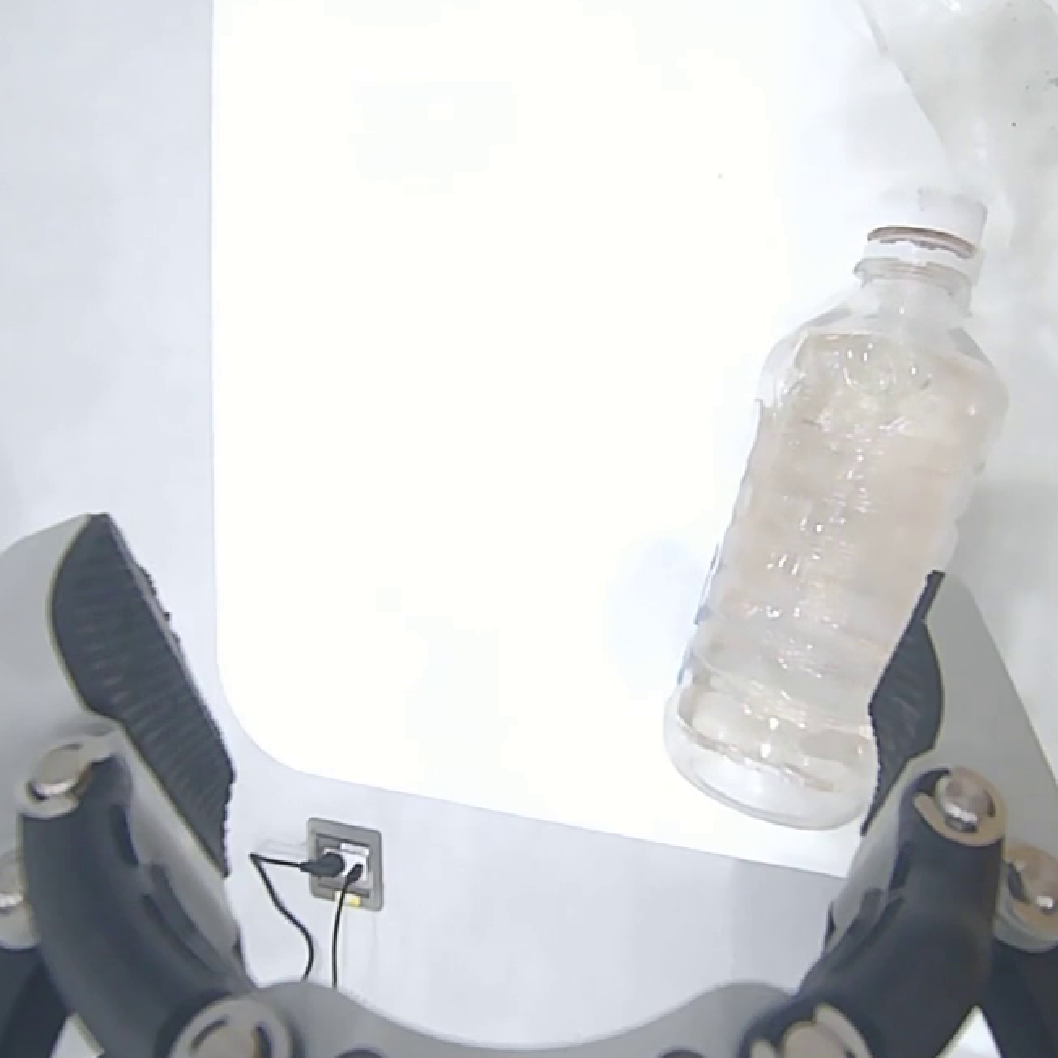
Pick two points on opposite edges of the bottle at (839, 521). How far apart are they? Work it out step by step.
True size: about 17.8 cm
Opposite edges: (741, 809), (950, 197)
Apparent size = sqrt((950 - 741)^2 + (809 - 197)^2) = 647 px
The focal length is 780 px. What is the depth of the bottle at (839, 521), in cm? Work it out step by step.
Distance from the camera = focal length * true size / apparent size = 780 * 17.8 / 647 = 21.5 cm
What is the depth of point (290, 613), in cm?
33.4
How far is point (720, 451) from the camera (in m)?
0.27
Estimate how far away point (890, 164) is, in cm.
24.4
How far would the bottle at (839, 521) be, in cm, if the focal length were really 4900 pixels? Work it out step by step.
Distance from the camera = focal length * true size / apparent size = 4900 * 17.8 / 647 = 134.8 cm
